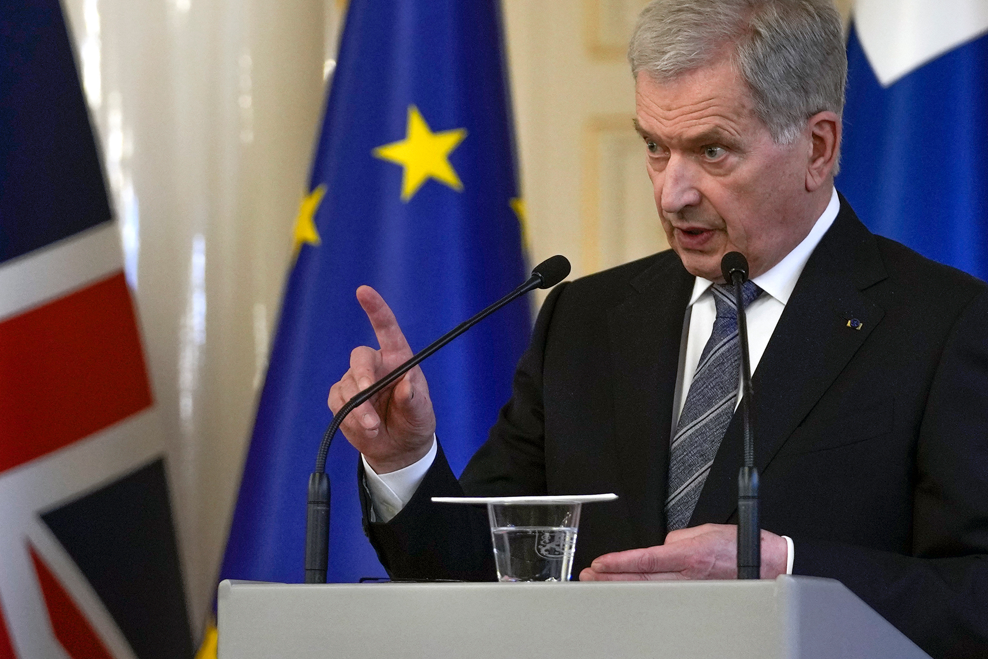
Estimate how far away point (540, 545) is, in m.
5.424
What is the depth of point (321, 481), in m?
5.493
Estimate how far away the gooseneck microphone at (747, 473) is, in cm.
536.4
